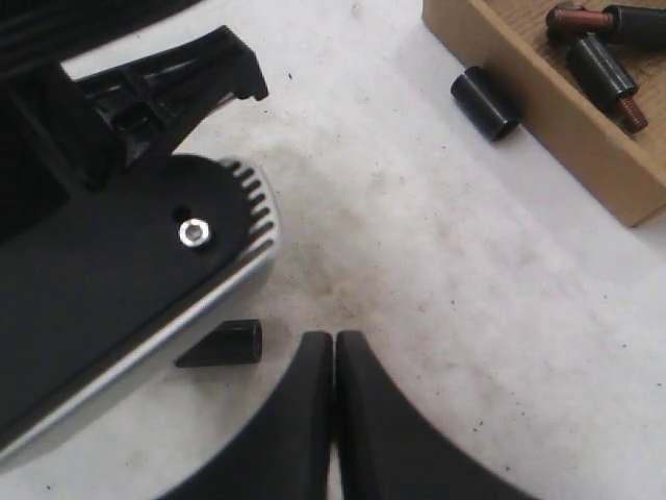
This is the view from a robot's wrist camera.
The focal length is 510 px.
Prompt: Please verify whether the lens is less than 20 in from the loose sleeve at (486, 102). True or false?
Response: true

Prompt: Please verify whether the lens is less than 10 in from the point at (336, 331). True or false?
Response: true

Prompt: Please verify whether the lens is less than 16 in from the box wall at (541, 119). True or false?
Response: true

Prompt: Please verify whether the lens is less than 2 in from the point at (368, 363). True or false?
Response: false

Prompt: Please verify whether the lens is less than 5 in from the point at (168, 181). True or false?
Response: true

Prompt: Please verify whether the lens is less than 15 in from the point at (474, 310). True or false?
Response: true

